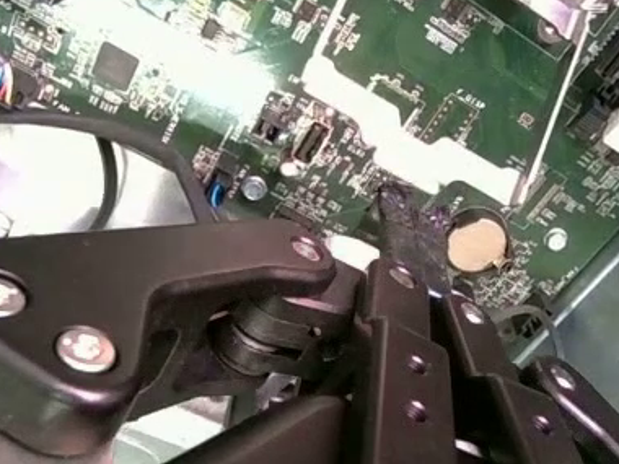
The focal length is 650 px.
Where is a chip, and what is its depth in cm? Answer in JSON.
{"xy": [113, 65], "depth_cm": 18.4}
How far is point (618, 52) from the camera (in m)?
0.180
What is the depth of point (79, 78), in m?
0.187
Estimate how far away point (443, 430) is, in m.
0.083
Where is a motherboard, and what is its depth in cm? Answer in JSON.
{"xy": [479, 49], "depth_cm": 18.3}
